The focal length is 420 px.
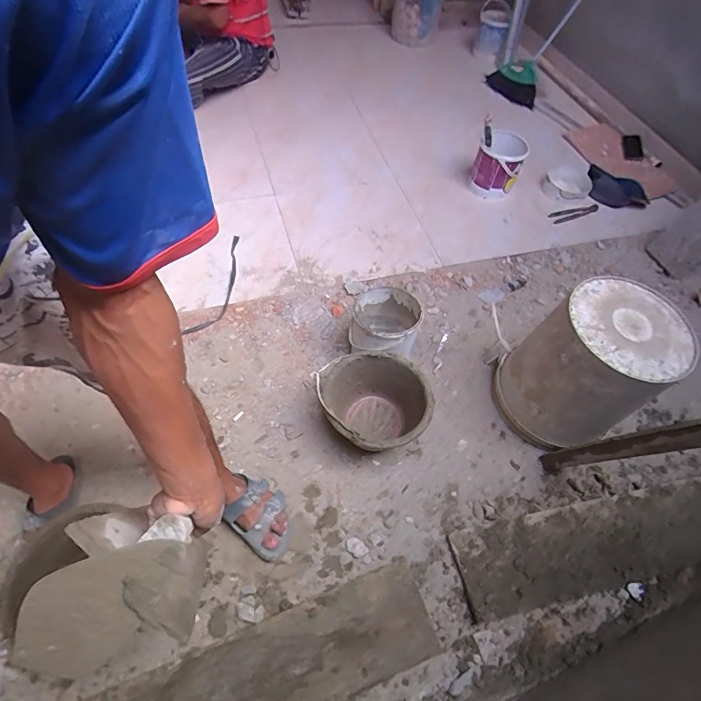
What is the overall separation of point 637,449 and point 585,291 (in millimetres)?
325

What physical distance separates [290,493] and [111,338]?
0.694 meters

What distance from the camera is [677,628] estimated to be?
30.85 inches

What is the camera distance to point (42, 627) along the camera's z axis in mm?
345

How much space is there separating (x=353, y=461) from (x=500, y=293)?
0.715 metres

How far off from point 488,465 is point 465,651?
0.381 m

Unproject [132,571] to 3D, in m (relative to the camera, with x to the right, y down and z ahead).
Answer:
(-0.199, 0.202, 0.386)

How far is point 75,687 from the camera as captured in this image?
0.770 metres

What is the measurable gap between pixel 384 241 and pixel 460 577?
1024 mm

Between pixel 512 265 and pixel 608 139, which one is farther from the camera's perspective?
pixel 608 139

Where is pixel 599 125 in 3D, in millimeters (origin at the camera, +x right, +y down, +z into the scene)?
(989, -894, 1678)

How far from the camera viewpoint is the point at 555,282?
1371 millimetres

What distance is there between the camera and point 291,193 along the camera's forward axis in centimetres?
155.1

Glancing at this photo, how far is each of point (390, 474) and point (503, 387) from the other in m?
0.352

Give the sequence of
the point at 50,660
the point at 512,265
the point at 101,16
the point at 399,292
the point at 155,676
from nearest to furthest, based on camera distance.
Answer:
the point at 101,16 → the point at 50,660 → the point at 155,676 → the point at 399,292 → the point at 512,265

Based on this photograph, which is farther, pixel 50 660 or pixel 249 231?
pixel 249 231

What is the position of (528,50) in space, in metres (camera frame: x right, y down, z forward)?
(0.804, -1.350, 1.905)

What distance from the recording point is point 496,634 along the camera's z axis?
0.847 meters

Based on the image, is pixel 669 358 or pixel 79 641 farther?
pixel 669 358

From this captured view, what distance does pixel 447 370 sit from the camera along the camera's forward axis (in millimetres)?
1175

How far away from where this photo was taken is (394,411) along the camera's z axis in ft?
3.583

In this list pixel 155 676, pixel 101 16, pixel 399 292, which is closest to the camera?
pixel 101 16

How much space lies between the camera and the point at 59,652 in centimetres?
34.7
